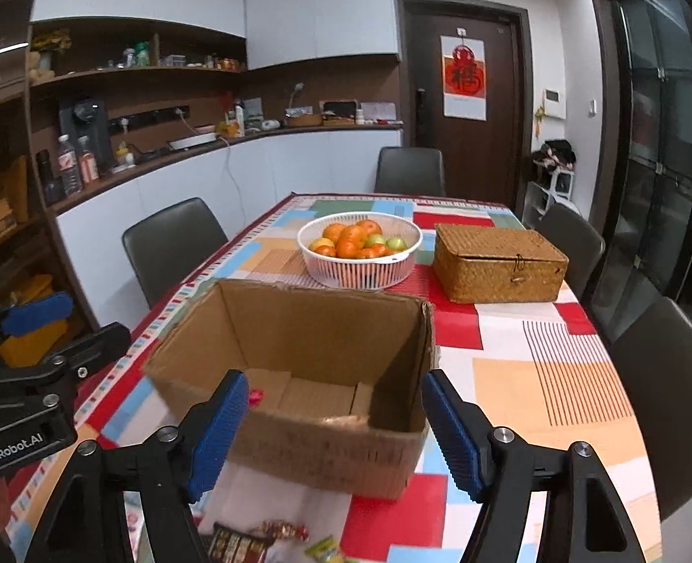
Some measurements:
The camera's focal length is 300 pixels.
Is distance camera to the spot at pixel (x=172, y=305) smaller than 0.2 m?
No.
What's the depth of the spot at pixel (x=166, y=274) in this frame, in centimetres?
79.6
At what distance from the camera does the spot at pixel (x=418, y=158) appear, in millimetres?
1542
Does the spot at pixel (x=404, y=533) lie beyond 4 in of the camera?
Yes.
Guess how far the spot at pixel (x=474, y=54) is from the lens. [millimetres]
1620
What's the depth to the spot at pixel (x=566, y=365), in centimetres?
35.8
